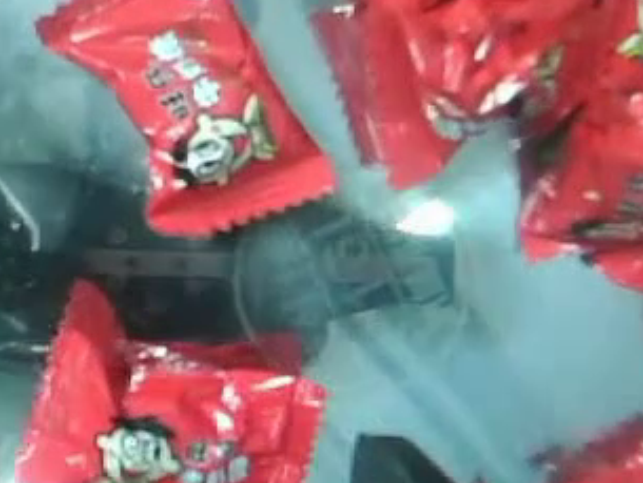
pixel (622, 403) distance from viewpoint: 7 in
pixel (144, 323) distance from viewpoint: 7 in
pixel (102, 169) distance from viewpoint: 6 in
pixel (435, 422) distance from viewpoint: 7 in
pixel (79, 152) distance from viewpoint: 6 in
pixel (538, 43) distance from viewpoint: 6 in
